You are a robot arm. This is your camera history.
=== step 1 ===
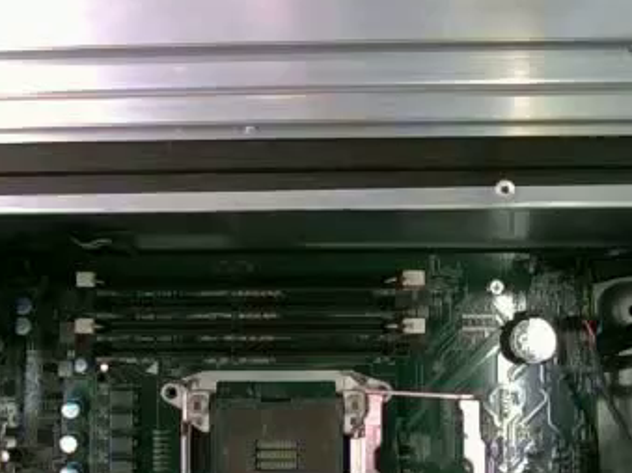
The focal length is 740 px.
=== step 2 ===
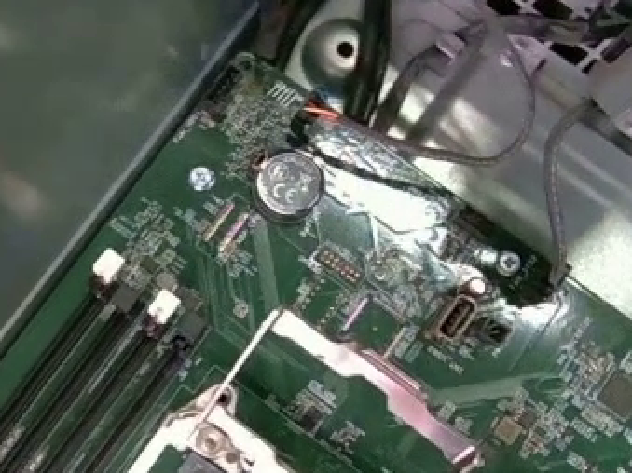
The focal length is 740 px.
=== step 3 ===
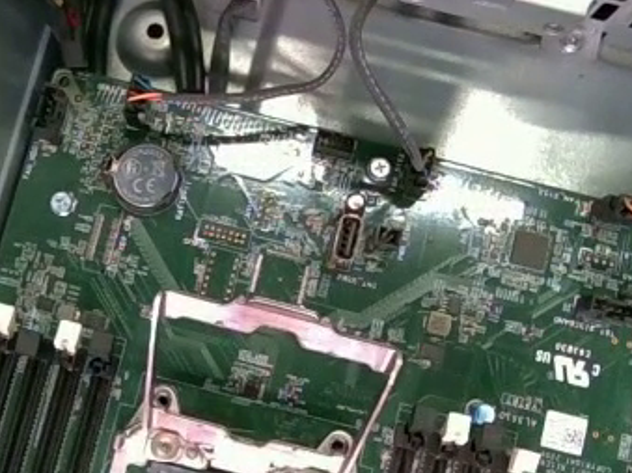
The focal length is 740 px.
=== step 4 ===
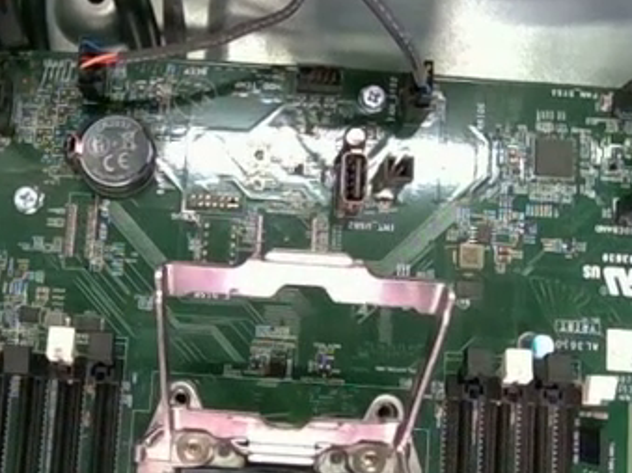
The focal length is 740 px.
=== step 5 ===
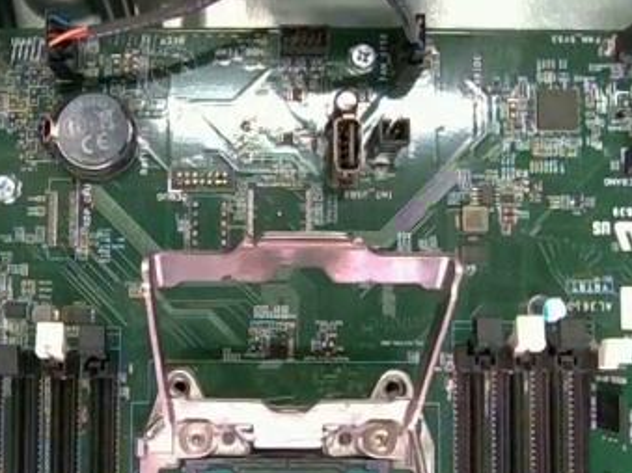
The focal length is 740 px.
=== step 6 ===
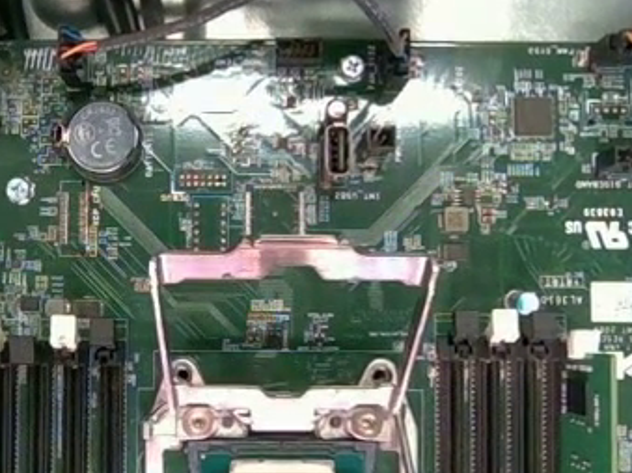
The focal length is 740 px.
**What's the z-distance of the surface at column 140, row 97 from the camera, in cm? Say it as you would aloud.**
Twenty-one centimetres

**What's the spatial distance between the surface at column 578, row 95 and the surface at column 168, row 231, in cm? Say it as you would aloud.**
Twelve centimetres

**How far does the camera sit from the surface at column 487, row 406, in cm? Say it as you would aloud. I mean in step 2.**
Twenty-three centimetres

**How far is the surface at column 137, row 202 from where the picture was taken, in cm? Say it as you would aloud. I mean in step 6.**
Twenty-one centimetres

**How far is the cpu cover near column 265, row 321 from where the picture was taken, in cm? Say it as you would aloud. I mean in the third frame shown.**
Twenty-three centimetres

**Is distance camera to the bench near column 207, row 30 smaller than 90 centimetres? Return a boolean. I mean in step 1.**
True

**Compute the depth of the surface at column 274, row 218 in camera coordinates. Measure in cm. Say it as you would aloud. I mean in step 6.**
Twenty-one centimetres

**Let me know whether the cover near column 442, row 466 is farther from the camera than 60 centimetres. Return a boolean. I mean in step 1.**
False

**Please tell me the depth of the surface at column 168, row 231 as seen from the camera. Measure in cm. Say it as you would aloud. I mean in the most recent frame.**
Twenty-one centimetres

